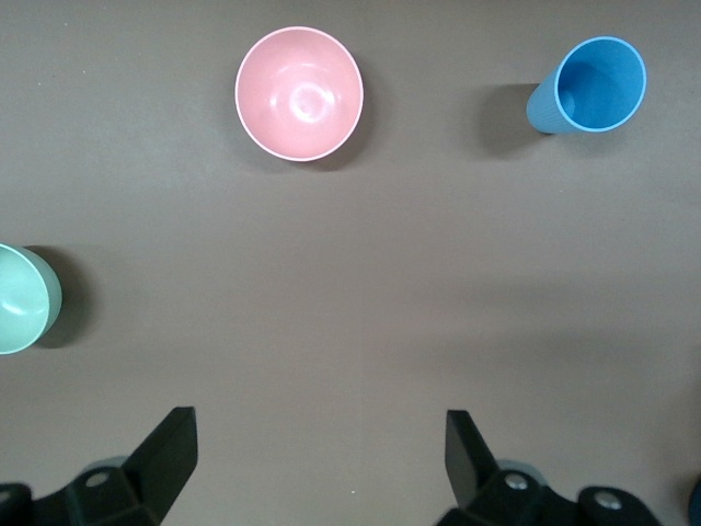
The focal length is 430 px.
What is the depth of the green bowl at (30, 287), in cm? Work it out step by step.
Physical size: about 11.2 cm
Edge pixels: (31, 252), (31, 344)
Size in the image = 344 - 252 = 92 px
Depth = focal length * physical size / size in the image = 430 * 11.2 / 92 = 52.3 cm
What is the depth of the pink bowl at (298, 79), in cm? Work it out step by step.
Physical size: about 13.5 cm
Edge pixels: (299, 26), (299, 160)
Size in the image = 160 - 26 = 134 px
Depth = focal length * physical size / size in the image = 430 * 13.5 / 134 = 43.3 cm
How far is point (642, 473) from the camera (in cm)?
55.6
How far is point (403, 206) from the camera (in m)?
0.512
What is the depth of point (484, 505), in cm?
9.4
